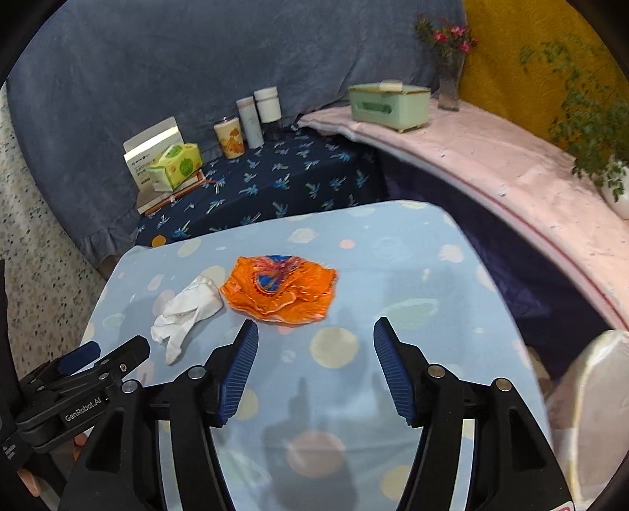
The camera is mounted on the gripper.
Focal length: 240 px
Query: How far back from pixel (336, 456) is pixel (498, 118) along the optical axis?
Result: 50 centimeters.
Query: camera to pixel (245, 156) distance pls
Result: 73 centimeters.
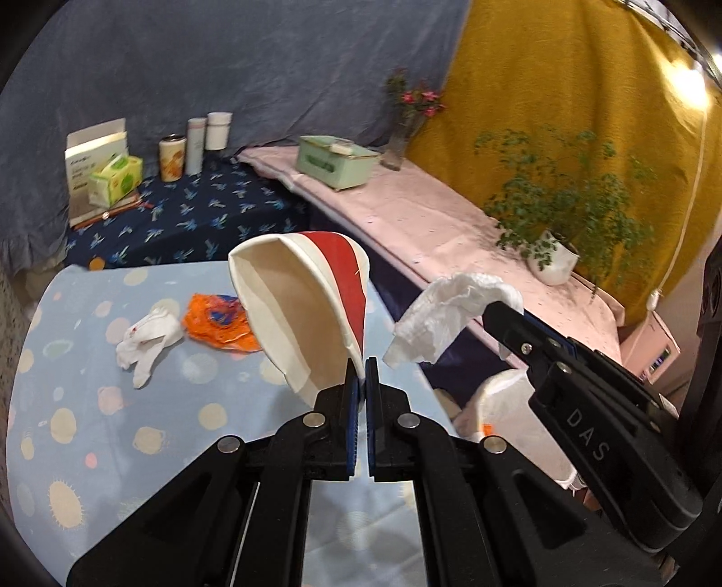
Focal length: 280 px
Query: How far back from pixel (358, 488) is pixel (256, 179) along the optical axis?
Result: 57 centimeters.
Query: camera to pixel (178, 117) distance pls
Result: 59 centimeters.
